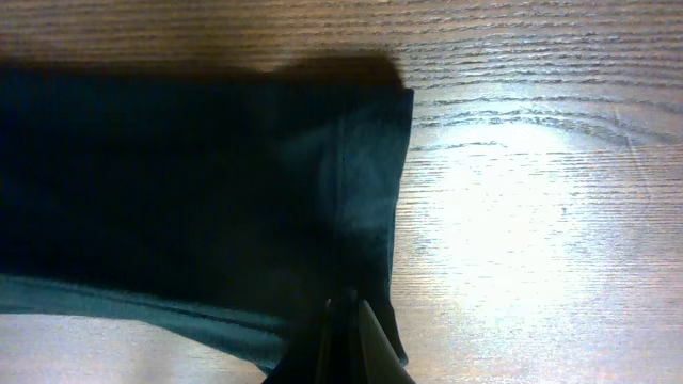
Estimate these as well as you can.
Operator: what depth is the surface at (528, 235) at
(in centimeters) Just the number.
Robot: 16.2
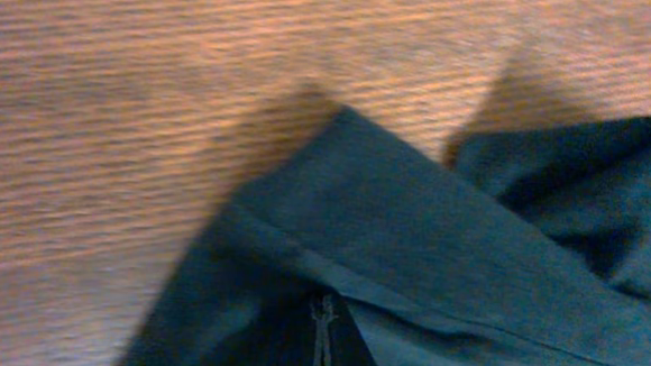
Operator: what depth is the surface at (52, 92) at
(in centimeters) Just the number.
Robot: 8.7
